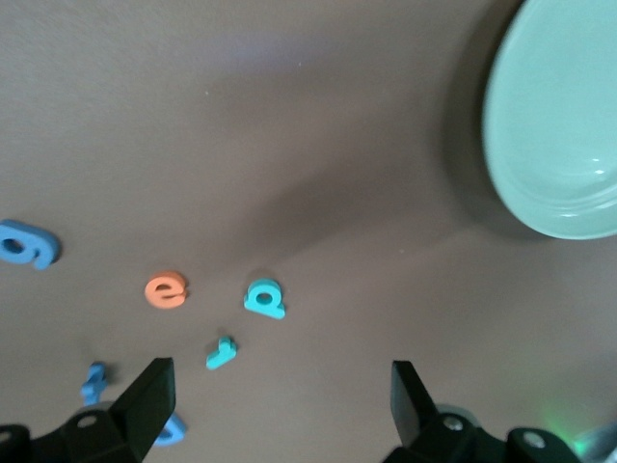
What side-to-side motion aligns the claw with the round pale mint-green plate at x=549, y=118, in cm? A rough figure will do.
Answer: 17 centimetres to the right.
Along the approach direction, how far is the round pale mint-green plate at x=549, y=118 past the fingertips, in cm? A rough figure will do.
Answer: Roughly 9 centimetres.
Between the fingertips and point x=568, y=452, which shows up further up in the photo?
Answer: The fingertips.
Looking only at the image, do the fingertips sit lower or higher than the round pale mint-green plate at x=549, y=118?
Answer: Lower.
